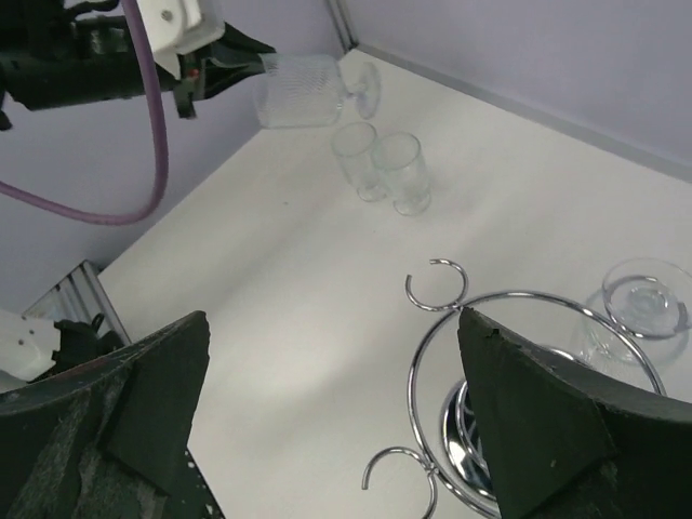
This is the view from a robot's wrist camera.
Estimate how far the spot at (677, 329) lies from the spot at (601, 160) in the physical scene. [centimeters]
25.0 cm

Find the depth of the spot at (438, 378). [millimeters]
514 mm

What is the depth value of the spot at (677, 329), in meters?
0.457 m

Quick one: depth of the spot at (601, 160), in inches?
23.0 in

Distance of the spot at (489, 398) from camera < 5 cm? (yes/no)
no

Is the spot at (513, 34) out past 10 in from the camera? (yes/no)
yes

